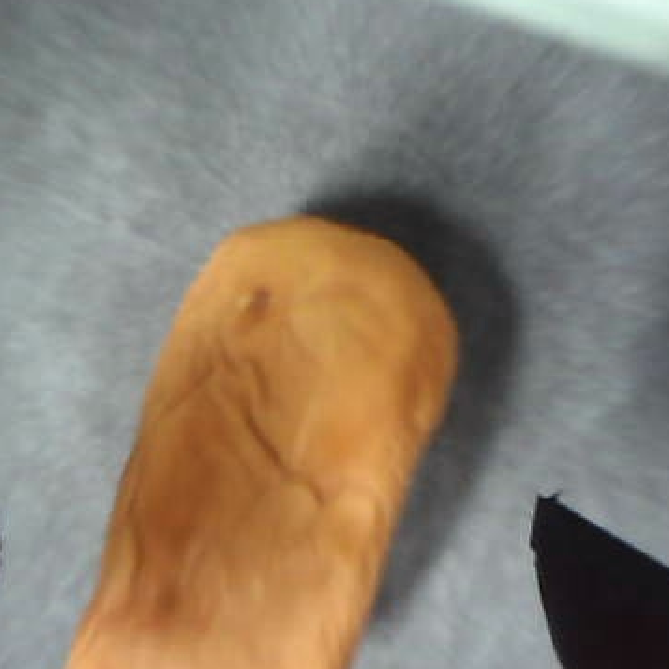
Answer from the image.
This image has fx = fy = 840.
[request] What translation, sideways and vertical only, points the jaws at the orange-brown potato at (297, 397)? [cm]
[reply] 0.4 to the right; 2.0 up
